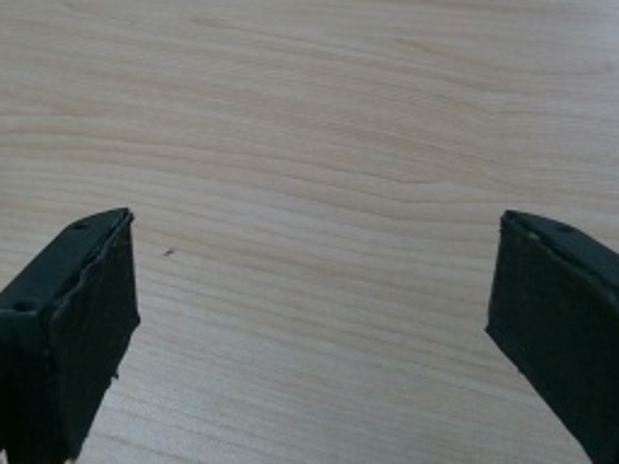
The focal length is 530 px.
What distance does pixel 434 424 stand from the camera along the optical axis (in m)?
0.147

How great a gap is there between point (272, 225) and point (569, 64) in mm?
161

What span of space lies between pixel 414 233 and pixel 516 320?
9.5 centimetres

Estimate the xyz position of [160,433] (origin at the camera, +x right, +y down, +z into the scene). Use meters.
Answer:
(-0.042, 0.057, 0.147)

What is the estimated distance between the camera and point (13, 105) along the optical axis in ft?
0.809

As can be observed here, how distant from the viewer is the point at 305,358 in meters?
0.160

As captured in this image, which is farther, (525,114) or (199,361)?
(525,114)

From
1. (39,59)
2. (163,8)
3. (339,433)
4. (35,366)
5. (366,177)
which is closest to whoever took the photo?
(35,366)

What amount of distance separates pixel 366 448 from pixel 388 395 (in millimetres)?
16

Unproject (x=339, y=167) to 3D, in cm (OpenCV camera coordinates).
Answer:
(1.2, -2.6, 21.0)

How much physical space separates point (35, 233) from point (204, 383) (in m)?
0.095

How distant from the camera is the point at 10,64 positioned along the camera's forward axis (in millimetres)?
271

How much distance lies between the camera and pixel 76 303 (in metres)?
0.069

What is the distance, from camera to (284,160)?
0.214 metres

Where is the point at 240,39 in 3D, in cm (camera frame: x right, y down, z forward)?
(-3.7, -10.3, 27.4)

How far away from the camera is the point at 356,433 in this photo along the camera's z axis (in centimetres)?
14.6

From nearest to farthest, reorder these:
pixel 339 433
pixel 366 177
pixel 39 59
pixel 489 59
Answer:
pixel 339 433 → pixel 366 177 → pixel 489 59 → pixel 39 59

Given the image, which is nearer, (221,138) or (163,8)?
(221,138)

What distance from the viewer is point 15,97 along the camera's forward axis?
0.250 m

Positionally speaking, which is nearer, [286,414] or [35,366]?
[35,366]

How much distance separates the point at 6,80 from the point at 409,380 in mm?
248

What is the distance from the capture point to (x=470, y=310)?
6.62 inches

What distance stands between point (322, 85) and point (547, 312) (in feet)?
0.592
